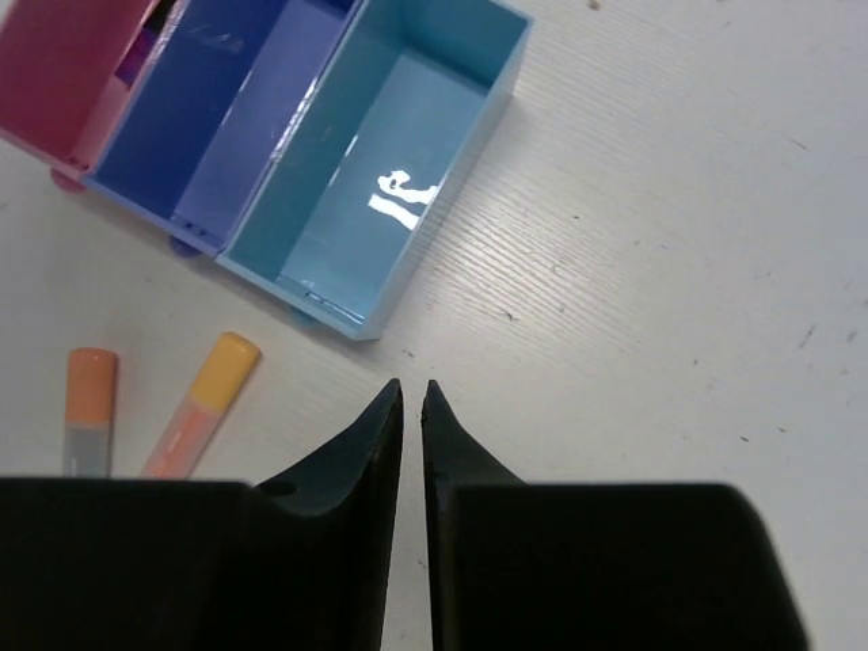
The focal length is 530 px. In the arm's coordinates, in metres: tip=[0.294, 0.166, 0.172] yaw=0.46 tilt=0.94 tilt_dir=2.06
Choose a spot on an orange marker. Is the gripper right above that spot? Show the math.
Orange marker: pixel (233, 358)
Spot straight below the gripper: (435, 377)
Offset right in the picture: about -0.112 m
Offset up in the picture: about 0.010 m
Picture right, in the arm's axes = (cos(yaw), sin(yaw)) = (cos(0.46), sin(0.46)) = (0.896, 0.444)
Picture up, in the arm's axes = (-sin(yaw), cos(yaw)) = (-0.444, 0.896)
Move = offset right * picture right + offset up * picture up = -0.112 * (0.896, 0.444) + 0.010 * (-0.444, 0.896) = (-0.105, -0.041) m
New position = tip + move = (0.294, 0.166) + (-0.105, -0.041) = (0.189, 0.125) m
Distance to move = sqrt((-0.105)^2 + (-0.041)^2) = 0.113 m
Lined up (within 0.02 m)? 0.113 >= 0.02, so no
